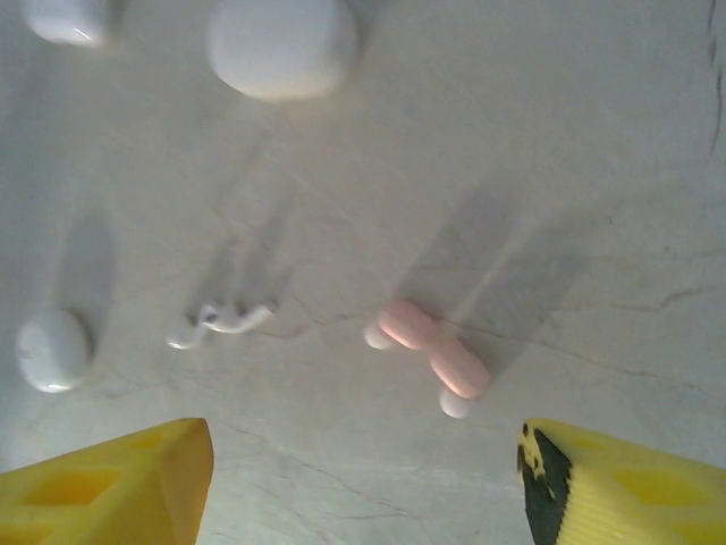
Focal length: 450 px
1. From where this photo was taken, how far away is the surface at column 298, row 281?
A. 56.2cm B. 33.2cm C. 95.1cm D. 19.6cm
D
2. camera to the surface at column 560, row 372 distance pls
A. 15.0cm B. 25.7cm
A
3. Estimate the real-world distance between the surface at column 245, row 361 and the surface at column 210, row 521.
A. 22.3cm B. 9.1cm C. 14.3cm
B
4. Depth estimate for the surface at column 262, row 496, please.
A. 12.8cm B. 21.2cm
B
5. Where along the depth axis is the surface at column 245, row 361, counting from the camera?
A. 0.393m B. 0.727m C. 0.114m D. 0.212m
D
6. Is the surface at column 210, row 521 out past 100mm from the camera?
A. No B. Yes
B
